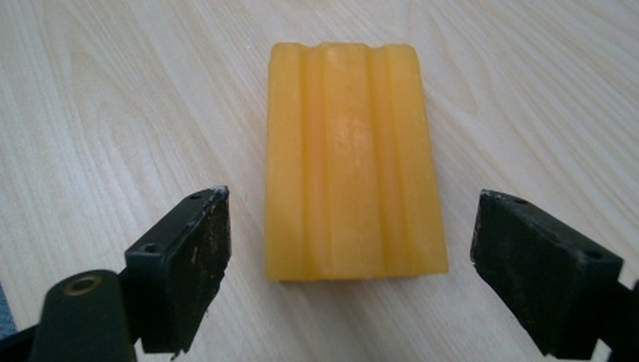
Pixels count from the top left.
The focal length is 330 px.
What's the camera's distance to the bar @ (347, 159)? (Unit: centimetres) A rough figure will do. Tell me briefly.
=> Along the camera's viewing axis, the bar @ (347, 159) is 14 centimetres out.
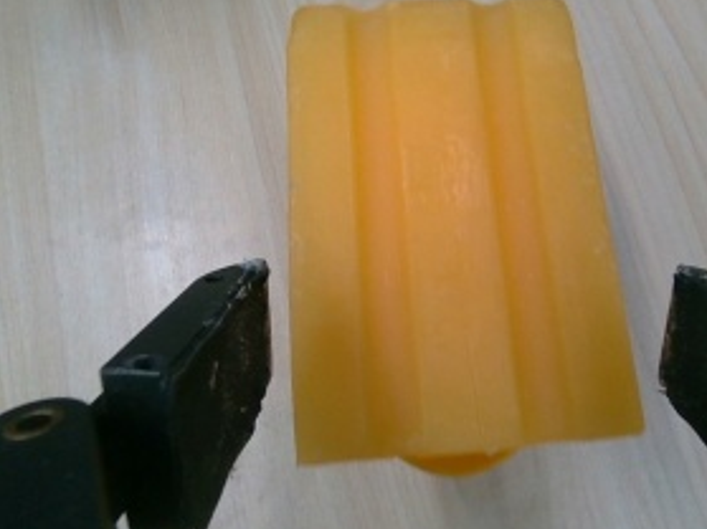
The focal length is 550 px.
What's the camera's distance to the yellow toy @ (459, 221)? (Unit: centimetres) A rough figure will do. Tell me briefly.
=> Along the camera's viewing axis, the yellow toy @ (459, 221) is 12 centimetres out.
